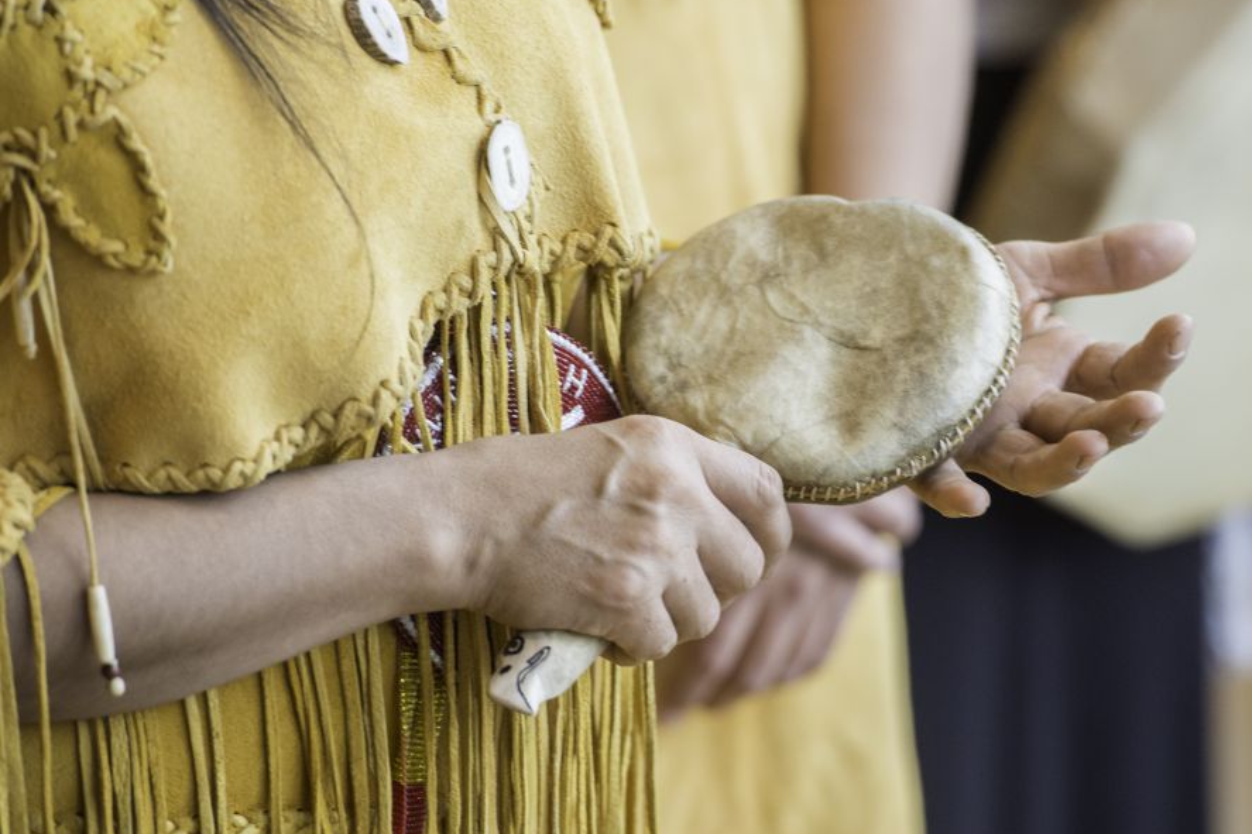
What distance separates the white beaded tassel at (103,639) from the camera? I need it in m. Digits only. 0.829
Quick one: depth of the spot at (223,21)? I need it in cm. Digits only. 84.4
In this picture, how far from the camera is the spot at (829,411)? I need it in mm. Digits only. 953
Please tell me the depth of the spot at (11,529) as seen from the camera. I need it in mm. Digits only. 820
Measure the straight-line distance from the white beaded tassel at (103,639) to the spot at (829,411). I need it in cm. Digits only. 28.2
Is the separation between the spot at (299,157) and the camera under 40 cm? No.
